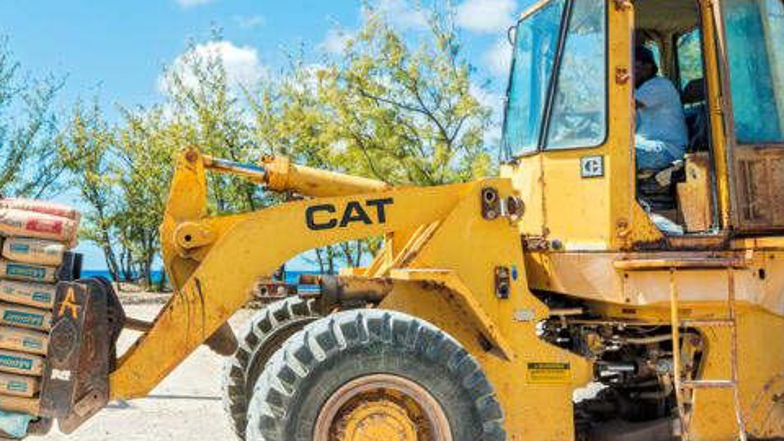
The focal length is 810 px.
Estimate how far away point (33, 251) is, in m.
4.934
